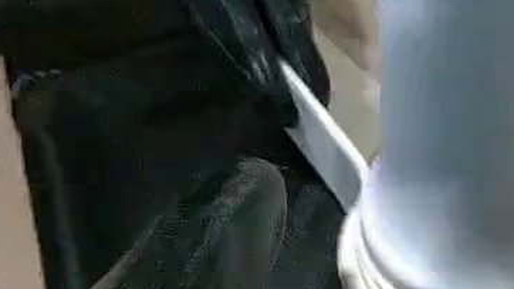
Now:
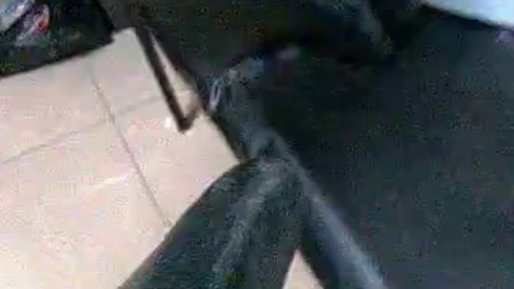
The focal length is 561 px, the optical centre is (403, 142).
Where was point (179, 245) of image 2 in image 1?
on the gripper
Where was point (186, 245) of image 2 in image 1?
on the gripper
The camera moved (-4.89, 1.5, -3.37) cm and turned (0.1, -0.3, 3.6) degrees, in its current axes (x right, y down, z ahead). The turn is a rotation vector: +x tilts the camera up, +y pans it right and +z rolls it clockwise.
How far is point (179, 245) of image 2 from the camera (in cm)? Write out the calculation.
Same point in image 1: it moves with the camera, so can't triangulate
Estimated depth ≈ 7.6 cm
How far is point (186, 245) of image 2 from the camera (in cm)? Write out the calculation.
Same point in image 1: it moves with the camera, so can't triangulate
Estimated depth ≈ 7.6 cm
